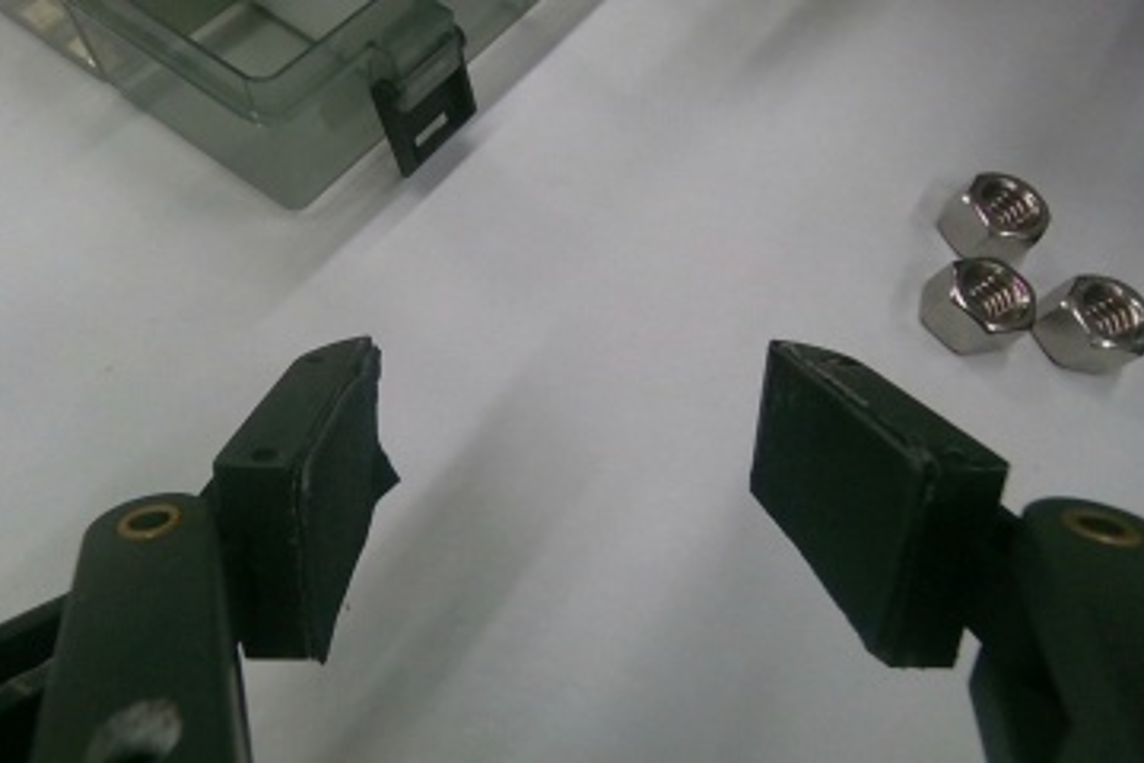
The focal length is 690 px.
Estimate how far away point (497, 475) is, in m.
0.146
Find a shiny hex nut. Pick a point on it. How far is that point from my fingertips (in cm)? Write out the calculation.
Where the fingertips would meet: at (560, 393), depth ~ 11.2 cm
Shiny hex nut: at (996, 214), depth ~ 17.3 cm
Forward = object depth - fingertip depth = 17.3 - 11.2 = 6.1 cm
Right of the fingertips ~ 11.6 cm
Down from the fingertips ~ -4.4 cm
Distance = sqrt(forward**2 + right**2 + down**2) = sqrt(6.1**2 + 11.6**2 + (-4.4)**2) = 13.8 cm
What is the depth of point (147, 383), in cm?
14.7
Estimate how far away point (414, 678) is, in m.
0.129
